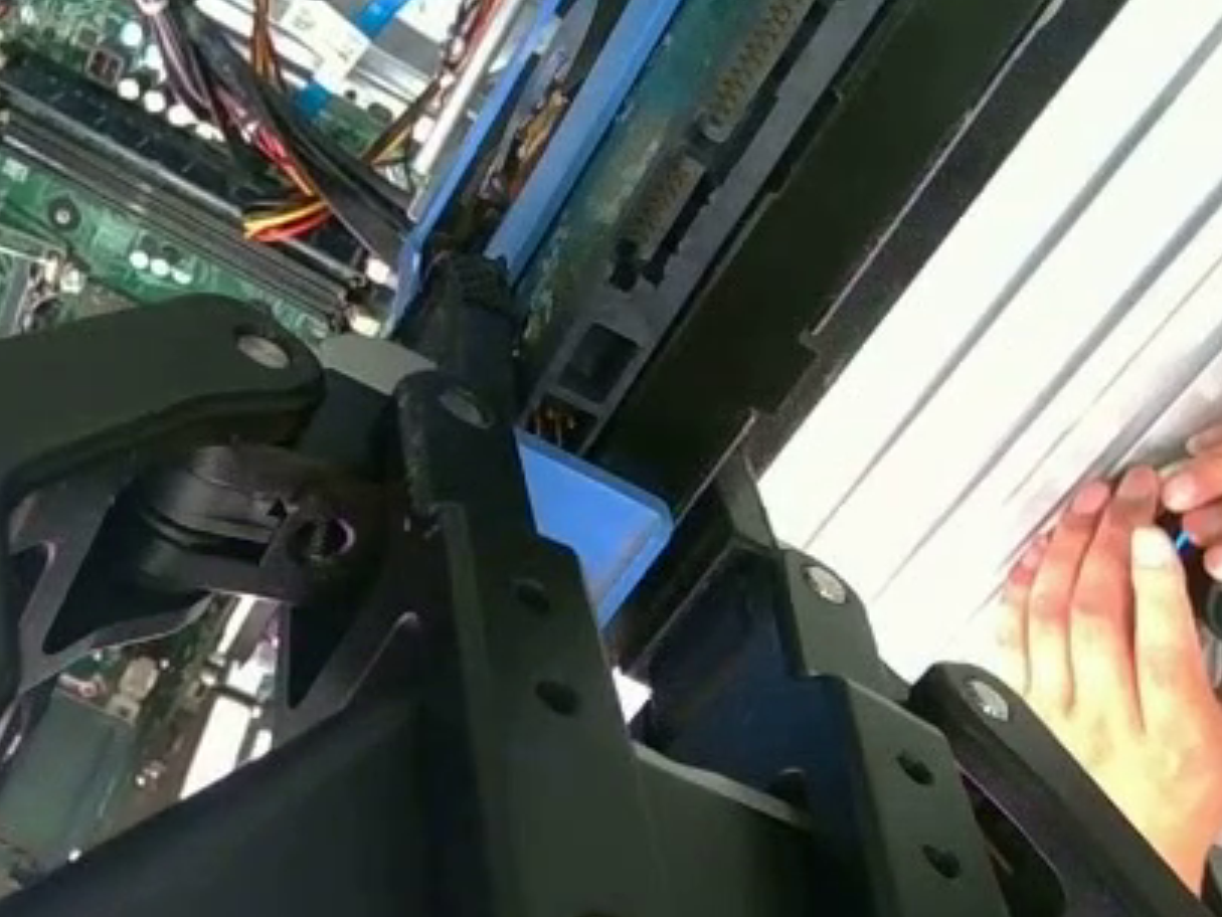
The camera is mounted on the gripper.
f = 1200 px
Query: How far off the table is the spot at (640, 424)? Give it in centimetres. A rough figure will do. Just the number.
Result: 30
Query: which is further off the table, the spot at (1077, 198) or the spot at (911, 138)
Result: spot at (911, 138)
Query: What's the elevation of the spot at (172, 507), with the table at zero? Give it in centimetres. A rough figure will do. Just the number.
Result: 33
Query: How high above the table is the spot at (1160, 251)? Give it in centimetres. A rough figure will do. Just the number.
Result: 0
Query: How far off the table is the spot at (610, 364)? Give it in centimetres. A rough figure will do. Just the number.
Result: 30
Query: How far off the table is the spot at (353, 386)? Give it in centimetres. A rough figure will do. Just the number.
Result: 31
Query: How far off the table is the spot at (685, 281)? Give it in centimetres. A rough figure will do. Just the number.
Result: 30
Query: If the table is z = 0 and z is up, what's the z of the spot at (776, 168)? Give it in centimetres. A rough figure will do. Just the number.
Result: 30
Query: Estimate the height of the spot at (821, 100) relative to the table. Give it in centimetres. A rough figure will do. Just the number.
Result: 30
